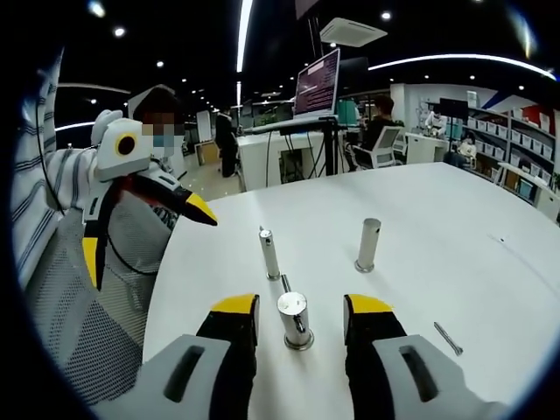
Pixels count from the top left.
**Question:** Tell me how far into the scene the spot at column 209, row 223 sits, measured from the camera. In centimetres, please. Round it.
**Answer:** I'd estimate 21 centimetres.

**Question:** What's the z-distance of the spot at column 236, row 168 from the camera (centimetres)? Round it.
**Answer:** 355 centimetres or so.

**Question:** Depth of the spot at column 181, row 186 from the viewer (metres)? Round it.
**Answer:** Estimated at 0.20 metres.

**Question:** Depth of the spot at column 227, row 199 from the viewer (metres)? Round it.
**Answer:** 0.45 metres, roughly.

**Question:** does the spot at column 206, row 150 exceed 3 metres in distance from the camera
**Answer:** yes

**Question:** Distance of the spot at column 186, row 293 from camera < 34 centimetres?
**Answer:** yes

